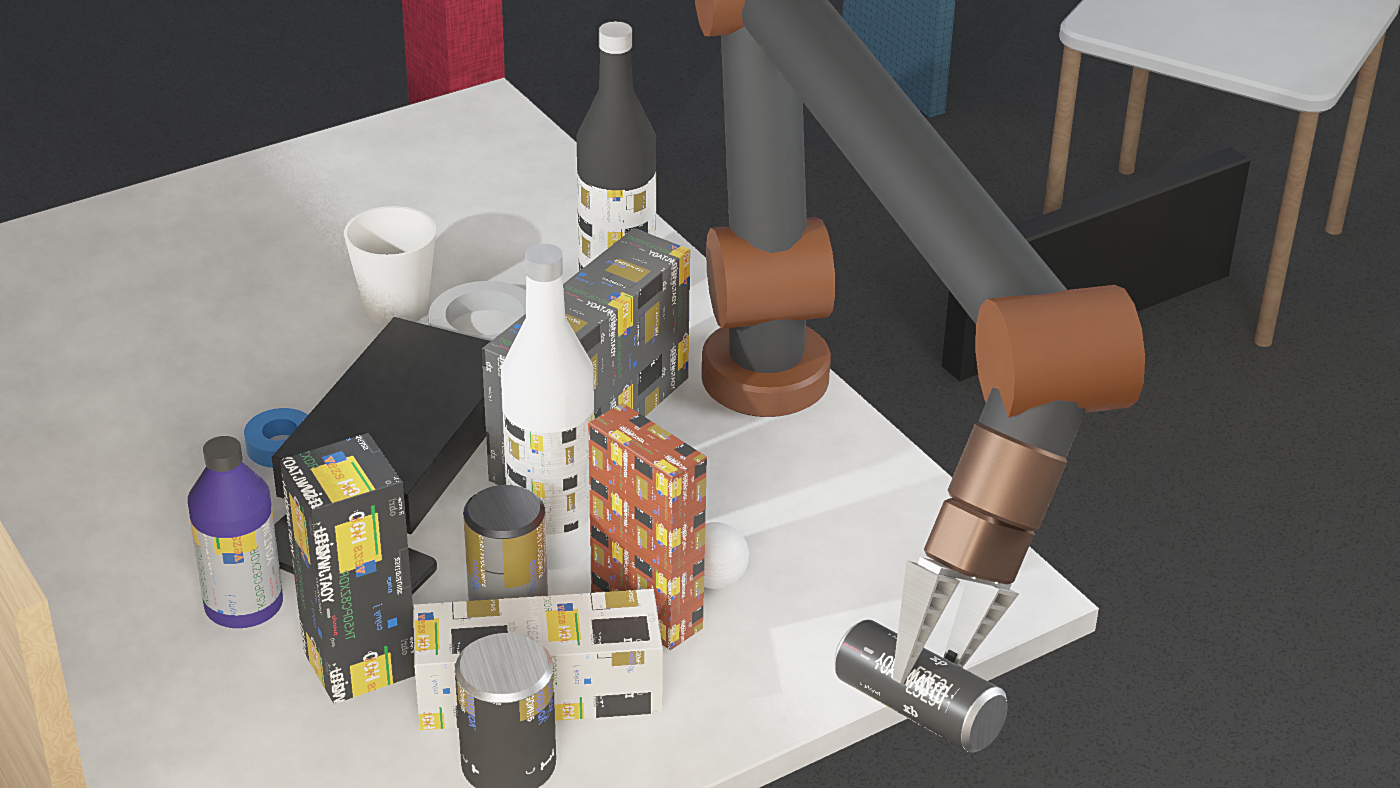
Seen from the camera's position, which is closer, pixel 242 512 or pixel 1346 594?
pixel 242 512

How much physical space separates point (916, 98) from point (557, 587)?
246.5 cm

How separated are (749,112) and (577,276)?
21.3cm

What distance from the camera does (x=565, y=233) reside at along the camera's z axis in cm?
239.4

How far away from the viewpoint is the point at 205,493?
184.4 cm

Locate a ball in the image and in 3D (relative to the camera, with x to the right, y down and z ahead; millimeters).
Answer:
(723, 555), at (20, 135, 1925)

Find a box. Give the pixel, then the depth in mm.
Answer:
[648,517], 1836 mm

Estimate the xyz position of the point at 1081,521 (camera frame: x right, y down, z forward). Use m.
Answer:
(0.554, 0.185, 3.342)

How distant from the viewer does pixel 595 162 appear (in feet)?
7.117

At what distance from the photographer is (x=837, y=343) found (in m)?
3.682

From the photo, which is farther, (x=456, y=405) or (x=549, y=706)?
(x=456, y=405)

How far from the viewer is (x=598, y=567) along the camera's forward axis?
192.5 cm

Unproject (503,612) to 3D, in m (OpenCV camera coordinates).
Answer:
(-0.156, 0.174, 1.828)

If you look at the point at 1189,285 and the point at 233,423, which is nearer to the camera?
the point at 233,423

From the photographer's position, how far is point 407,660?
6.091 feet

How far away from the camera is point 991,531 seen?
5.586ft

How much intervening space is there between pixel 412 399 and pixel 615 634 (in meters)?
0.386

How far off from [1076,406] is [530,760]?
491mm

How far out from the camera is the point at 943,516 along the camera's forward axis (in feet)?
5.638
